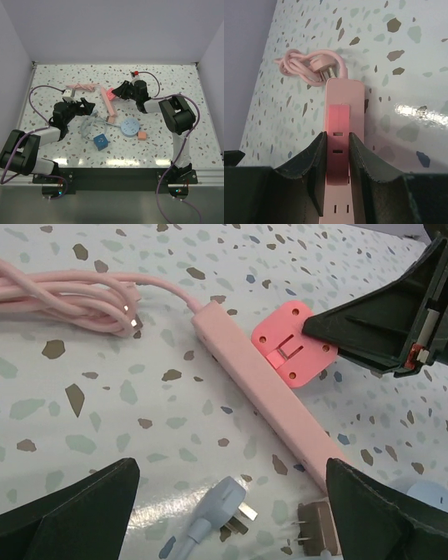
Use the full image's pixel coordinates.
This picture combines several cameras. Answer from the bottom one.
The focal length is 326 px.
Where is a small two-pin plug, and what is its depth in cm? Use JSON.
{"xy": [317, 526], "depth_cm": 25.5}
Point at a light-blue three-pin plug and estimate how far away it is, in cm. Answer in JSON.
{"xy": [225, 505], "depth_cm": 23.0}
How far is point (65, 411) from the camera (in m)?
0.231
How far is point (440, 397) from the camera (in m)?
0.462
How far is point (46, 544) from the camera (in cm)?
8.0
